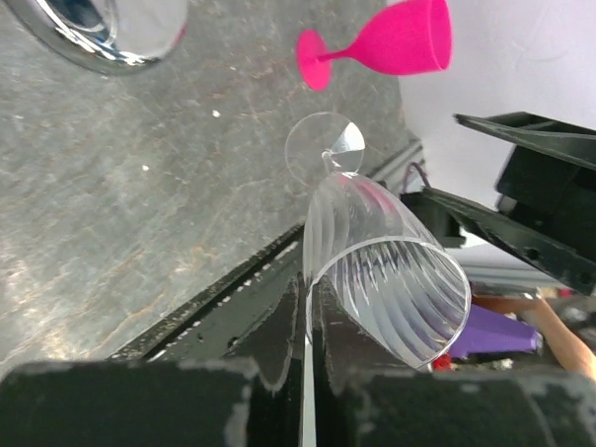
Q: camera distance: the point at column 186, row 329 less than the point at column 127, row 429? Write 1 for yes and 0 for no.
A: 0
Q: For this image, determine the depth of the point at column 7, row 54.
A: 28 cm.
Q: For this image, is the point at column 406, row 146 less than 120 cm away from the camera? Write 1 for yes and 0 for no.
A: 1
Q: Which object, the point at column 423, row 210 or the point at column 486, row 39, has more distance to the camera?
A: The point at column 486, row 39.
